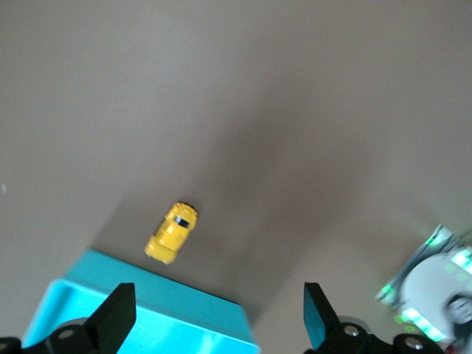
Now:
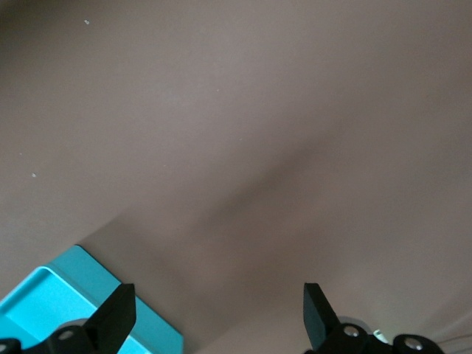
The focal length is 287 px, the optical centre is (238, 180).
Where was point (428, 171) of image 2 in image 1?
[452, 25]
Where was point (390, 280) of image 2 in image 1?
[439, 167]
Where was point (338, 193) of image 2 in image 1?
[358, 88]
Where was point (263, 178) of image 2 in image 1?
[270, 99]
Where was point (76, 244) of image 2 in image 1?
[87, 248]
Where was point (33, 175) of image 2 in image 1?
[3, 186]
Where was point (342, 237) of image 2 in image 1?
[376, 136]
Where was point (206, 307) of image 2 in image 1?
[256, 266]
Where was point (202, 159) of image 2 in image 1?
[193, 100]
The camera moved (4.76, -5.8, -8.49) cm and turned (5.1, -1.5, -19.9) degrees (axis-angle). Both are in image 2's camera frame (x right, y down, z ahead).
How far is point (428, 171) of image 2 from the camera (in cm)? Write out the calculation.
Match in image 1: (452, 25)
Lens distortion: small
Corrected for the turn = (452, 25) rotated by (-5.1, 1.5, 19.9) degrees = (492, 134)
Shift in x = 492 − 428 = 64 px
Pixels from centre = 492 − 238 = 254 px
Depth = (focal length × move right − pixels from centre × move ahead) / shift = (287 × 4.76 − 254 × (-8.49)) / 64 = (1366.12 − (-2156.46)) / 64 = 3522.58 / 64 = 55.0 cm
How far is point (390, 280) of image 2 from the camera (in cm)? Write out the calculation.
Match in image 1: (439, 167)
Lens distortion: small
Corrected for the turn = (439, 167) rotated by (-5.1, 1.5, 19.9) degrees = (440, 265)
Shift in x = 440 − 390 = 50 px
Pixels from centre = 440 − 238 = 202 px
Depth = (focal length × move right − pixels from centre × move ahead) / shift = (287 × 4.76 − 202 × (-8.49)) / 50 = (1366.12 − (-1714.98)) / 50 = 3081.1 / 50 = 61.6 cm
